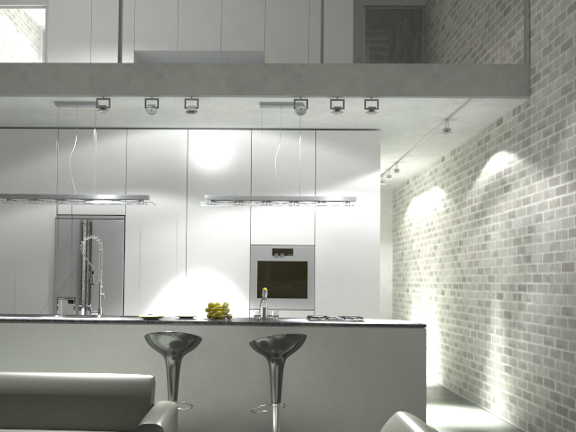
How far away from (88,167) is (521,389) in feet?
16.3

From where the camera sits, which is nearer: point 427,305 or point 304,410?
point 304,410

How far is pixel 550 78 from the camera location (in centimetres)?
682

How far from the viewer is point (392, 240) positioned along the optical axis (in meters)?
14.4

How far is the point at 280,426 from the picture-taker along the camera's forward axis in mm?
6584

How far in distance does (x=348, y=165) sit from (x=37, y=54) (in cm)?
563

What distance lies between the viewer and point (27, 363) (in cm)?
654

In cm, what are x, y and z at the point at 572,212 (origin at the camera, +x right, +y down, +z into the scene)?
(218, -2, 628)

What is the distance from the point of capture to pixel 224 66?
284 inches

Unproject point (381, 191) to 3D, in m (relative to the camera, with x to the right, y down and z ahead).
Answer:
(1.68, -0.44, 14.47)

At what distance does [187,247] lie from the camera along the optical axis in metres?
8.57

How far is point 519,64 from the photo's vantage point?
24.0 feet

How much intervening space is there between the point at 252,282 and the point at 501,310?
8.43 feet

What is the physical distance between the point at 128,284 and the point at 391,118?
10.8 feet

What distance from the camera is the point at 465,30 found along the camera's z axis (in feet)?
31.5

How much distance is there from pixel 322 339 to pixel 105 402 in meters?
2.30

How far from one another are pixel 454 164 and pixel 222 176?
3092 millimetres

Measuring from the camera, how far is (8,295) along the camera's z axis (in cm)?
845

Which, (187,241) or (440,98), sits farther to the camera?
(187,241)

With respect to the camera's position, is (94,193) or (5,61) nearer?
(94,193)

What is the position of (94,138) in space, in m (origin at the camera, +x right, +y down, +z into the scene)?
(-2.13, -0.85, 8.63)

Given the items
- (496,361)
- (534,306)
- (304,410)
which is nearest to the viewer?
(304,410)

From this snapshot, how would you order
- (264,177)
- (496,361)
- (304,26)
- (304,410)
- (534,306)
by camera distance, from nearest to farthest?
1. (304,410)
2. (534,306)
3. (496,361)
4. (264,177)
5. (304,26)
